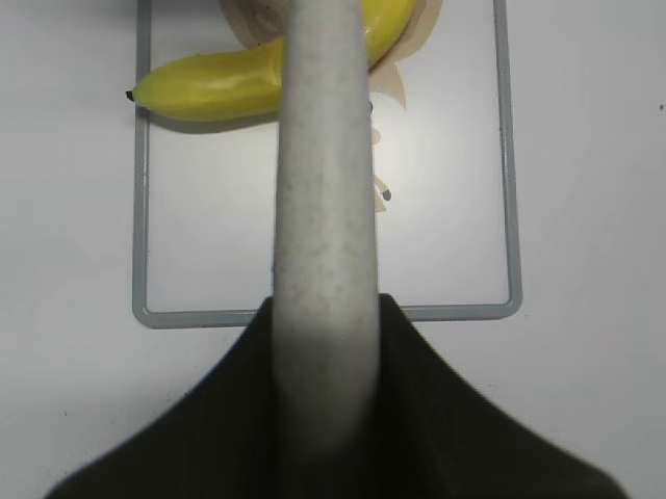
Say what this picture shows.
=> The picture shows a long pale grey object close to the camera, in front of a banana on a white panel with a grey border.
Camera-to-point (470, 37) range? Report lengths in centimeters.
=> 30.4
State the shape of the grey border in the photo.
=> Rectangle with rounded corners
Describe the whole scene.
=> A long, pale grey, rounded object fills the middle of the view, close to the camera and blurred, with dark gripper parts at the bottom. Behind it, a yellow banana lies partly hidden across a white panel with a grey border. The panel rests on a plain, light-coloured surface.
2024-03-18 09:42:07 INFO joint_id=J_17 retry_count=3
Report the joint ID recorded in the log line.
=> J_17
